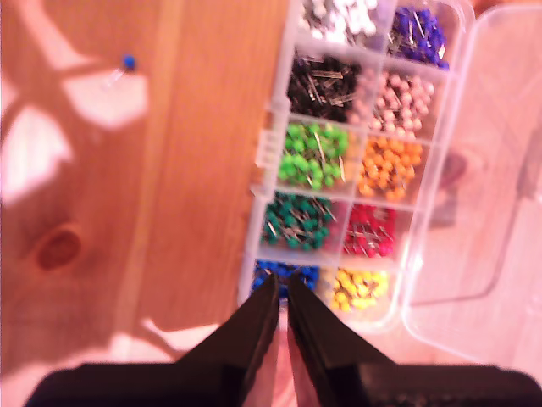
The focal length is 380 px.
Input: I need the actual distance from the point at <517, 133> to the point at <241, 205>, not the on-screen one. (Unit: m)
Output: The estimated distance from the point at <241, 205> to the point at <517, 133> is 0.125 meters.
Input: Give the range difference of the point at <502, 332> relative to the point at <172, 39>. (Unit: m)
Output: The camera's distance to the point at <502, 332> is greater than its distance to the point at <172, 39> by 0.062 meters.
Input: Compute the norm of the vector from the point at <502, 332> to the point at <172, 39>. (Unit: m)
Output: The point at <172, 39> lies at a distance from the point at <502, 332> of about 0.200 meters.
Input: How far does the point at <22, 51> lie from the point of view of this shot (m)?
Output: The point at <22, 51> has a depth from the camera of 0.120 meters.
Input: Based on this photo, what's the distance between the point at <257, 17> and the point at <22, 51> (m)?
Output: The estimated distance from the point at <22, 51> to the point at <257, 17> is 0.076 meters.
